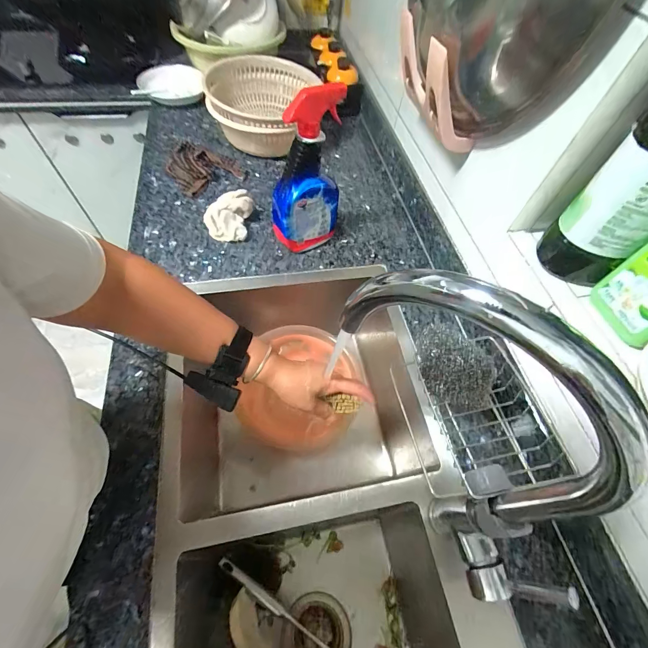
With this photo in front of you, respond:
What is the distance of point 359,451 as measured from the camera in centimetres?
67.5

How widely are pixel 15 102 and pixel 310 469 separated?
4.292 feet

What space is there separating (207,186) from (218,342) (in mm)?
521

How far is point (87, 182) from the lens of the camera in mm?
1129

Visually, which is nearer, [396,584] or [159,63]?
[396,584]

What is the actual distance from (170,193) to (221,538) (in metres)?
0.69

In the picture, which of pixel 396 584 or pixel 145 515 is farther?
pixel 396 584

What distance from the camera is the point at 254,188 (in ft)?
2.50

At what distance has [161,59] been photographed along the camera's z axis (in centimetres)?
104.8

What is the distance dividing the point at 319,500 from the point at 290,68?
99.8cm

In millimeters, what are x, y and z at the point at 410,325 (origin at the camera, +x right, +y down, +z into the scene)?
(157, 2, 593)

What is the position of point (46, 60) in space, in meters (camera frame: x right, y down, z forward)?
(-0.912, -0.865, 1.075)

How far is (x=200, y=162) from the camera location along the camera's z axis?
77.3cm

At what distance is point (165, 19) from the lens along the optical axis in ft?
3.22

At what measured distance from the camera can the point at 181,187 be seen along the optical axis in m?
0.74

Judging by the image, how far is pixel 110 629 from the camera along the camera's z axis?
35.4cm

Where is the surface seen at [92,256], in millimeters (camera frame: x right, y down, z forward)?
(-219, -64, 310)

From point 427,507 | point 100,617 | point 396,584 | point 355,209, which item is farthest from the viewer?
point 355,209

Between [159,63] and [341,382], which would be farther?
[159,63]

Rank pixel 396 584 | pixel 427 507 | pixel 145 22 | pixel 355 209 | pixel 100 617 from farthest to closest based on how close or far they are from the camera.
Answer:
pixel 145 22, pixel 355 209, pixel 396 584, pixel 427 507, pixel 100 617

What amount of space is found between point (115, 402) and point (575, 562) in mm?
656

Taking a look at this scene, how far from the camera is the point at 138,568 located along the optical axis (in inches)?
15.18

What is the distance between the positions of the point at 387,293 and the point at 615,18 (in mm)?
344
